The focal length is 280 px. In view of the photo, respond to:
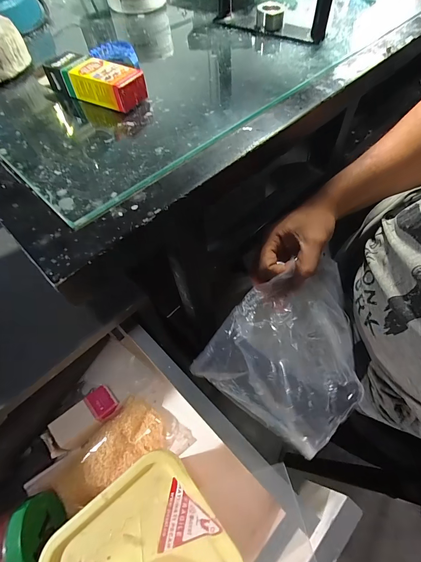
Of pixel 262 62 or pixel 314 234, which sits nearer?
pixel 314 234

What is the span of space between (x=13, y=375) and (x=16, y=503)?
19.2 cm

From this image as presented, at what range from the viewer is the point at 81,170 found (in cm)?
24.9

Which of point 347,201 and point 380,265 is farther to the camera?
point 347,201

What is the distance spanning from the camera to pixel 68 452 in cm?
42.6

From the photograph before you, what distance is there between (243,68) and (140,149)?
18.2cm

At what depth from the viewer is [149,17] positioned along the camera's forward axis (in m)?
0.436

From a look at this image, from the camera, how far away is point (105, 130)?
0.279 m

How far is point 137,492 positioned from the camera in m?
0.335

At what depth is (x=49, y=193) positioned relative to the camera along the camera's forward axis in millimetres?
236

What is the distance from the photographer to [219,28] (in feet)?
1.277

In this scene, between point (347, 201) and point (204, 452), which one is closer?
point (347, 201)

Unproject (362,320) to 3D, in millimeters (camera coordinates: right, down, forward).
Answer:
(183, 47, 321)

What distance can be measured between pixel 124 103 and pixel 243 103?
121mm

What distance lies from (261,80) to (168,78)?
306 millimetres

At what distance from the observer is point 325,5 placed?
0.316 metres

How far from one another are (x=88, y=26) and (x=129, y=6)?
7.2 centimetres

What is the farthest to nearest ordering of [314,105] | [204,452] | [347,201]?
[204,452] > [347,201] > [314,105]

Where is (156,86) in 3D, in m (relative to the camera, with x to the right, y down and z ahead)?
(-0.101, -0.376, 0.555)

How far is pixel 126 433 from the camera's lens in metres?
0.434

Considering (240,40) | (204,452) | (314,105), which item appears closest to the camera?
(314,105)

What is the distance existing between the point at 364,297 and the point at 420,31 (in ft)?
1.255

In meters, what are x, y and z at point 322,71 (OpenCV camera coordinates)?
(0.133, -0.244, 0.320)
